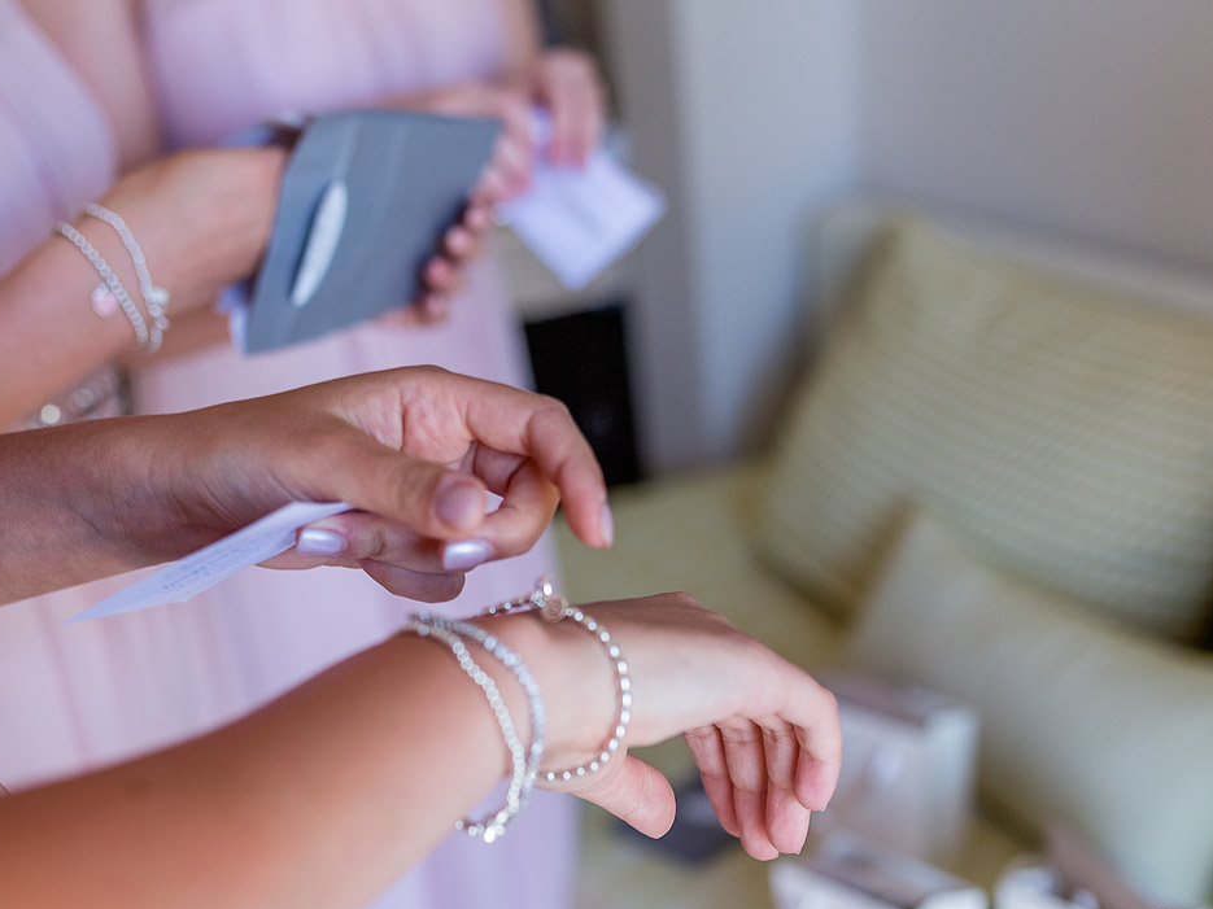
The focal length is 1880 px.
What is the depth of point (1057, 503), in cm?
127.0
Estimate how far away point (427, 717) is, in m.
0.499
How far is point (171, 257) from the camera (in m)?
0.863
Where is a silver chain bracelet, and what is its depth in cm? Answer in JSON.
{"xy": [620, 667], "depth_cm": 54.3}
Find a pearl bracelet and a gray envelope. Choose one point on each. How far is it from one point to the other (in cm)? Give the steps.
Pearl bracelet: at (502, 717), depth: about 51.2 cm
Gray envelope: at (362, 219), depth: about 94.7 cm
Gap across the image: about 23.0 cm
Depth gap = 94.7 - 51.2 = 43.5 cm
Distance = sqrt(gap across the image^2 + depth gap^2) = sqrt(23.0^2 + 43.5^2) = 49.2 cm
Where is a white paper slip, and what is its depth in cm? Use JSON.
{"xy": [216, 562], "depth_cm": 51.2}
